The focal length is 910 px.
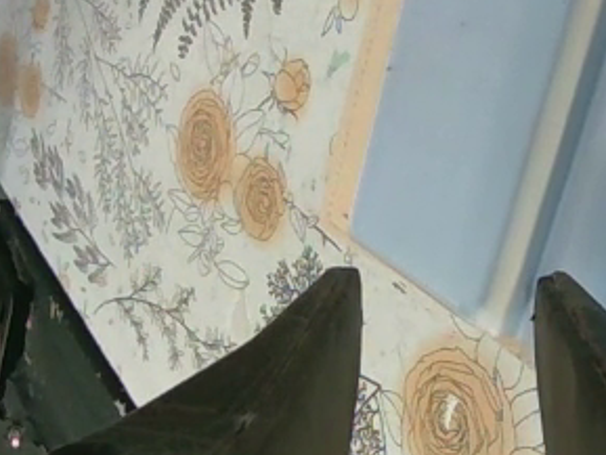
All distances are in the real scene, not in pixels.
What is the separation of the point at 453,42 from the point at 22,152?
0.32 meters

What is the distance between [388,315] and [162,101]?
0.15m

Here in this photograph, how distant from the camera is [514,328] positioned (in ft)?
0.67

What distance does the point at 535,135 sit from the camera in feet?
0.65

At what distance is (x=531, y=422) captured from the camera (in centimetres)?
20.8

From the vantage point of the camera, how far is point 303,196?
281 millimetres

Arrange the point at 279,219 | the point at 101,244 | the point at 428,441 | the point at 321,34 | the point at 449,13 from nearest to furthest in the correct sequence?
the point at 449,13, the point at 428,441, the point at 321,34, the point at 279,219, the point at 101,244

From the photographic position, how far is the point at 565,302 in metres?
0.12

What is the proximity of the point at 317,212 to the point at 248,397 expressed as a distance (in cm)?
18.3

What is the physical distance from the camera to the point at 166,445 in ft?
0.27

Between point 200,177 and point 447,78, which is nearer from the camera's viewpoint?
point 447,78

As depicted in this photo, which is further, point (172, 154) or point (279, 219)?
point (172, 154)

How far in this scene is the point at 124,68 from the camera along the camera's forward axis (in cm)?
38.4

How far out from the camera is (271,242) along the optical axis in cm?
29.6

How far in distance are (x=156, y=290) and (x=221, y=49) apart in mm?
99

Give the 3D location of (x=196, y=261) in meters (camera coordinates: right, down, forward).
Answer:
(-0.037, 0.012, 0.336)

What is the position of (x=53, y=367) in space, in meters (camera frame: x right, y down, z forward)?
(-0.112, 0.064, 0.446)

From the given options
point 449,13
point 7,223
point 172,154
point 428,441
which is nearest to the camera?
point 449,13

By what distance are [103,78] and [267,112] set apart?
0.13m

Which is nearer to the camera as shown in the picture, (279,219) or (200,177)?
(279,219)

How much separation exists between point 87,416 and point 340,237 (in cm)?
19.7

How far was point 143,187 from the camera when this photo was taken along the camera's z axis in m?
0.37

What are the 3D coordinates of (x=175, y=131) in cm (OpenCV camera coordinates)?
(-4.6, -3.6, 34.8)
